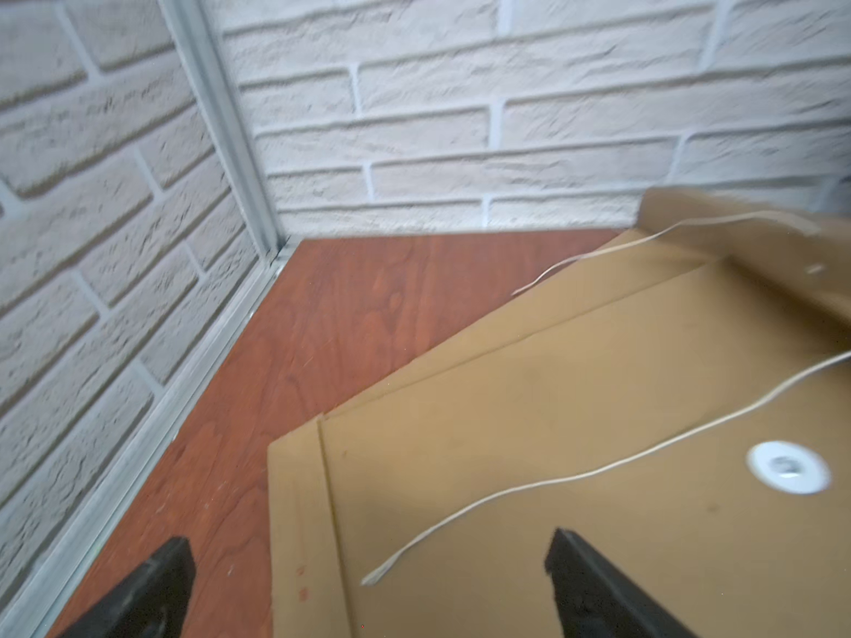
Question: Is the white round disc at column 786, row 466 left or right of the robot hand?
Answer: right

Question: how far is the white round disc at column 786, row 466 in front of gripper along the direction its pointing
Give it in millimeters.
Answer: 69

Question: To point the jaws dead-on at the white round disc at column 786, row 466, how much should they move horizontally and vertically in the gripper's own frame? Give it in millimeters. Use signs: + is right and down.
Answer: [197, 42]

